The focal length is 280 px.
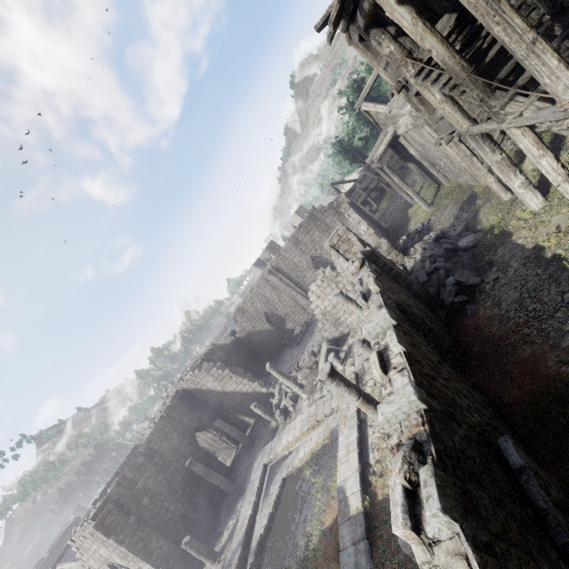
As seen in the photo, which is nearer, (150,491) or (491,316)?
(491,316)

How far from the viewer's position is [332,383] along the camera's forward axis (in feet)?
30.2

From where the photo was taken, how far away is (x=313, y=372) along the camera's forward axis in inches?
748

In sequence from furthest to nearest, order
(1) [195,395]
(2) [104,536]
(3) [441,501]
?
(1) [195,395], (2) [104,536], (3) [441,501]

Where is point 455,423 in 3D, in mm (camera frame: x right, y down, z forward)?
(2794, 2271, 4645)

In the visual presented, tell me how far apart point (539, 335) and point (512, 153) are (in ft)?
38.7

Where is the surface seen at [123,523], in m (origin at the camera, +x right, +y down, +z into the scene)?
(-9.07, 13.41, 15.98)

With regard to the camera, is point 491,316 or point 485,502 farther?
point 491,316

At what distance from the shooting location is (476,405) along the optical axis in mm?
6309

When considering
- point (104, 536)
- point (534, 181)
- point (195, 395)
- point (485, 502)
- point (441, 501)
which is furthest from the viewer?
point (195, 395)

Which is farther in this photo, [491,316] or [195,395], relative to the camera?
[195,395]

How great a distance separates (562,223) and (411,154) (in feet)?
46.7

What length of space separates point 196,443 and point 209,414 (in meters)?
2.69

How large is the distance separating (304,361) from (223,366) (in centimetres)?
674

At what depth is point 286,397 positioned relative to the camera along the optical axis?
20.5m

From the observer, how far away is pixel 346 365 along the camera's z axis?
1698 cm

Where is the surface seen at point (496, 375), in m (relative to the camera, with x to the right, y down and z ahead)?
(6.04, 2.60, 8.11)

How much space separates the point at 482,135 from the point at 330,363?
925cm

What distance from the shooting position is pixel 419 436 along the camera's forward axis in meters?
4.08

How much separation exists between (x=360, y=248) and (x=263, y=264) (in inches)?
2084

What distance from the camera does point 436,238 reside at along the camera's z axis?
1522 cm

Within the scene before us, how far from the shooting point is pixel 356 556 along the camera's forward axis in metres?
8.43

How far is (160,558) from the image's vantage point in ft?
52.3
